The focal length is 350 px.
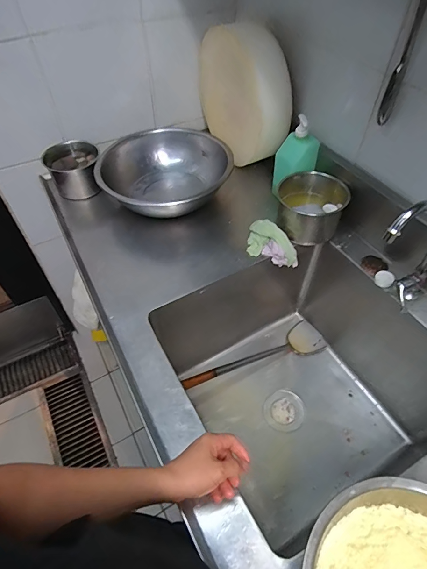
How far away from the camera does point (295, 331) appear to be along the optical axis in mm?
1143

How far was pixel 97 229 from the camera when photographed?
997 millimetres

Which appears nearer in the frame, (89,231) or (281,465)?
(281,465)

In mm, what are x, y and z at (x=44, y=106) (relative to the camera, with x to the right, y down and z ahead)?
(-549, -576, 1124)

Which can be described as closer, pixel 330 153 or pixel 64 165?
pixel 330 153

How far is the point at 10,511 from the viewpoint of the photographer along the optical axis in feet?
1.20

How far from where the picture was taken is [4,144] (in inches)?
45.95

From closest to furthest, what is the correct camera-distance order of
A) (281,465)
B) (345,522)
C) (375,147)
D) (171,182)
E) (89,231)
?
1. (345,522)
2. (375,147)
3. (281,465)
4. (89,231)
5. (171,182)

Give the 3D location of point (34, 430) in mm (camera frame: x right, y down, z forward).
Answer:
(-753, 611, 1457)

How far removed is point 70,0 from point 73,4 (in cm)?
1.1

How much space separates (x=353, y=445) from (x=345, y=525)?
479 mm

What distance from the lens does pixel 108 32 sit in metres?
1.02

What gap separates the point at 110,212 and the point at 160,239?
199 millimetres

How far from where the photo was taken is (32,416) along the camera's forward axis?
149.4 cm

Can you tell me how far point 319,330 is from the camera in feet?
3.80

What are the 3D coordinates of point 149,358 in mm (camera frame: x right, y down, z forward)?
(-132, 152, 716)

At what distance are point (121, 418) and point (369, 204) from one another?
1.24m

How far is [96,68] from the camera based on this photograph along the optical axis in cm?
110.6

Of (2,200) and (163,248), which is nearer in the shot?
(163,248)

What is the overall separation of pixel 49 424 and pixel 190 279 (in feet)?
3.53

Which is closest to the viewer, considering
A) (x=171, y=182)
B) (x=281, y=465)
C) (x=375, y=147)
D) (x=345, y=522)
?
(x=345, y=522)

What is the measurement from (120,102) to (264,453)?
4.117 ft

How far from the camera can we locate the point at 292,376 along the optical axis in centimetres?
104.8
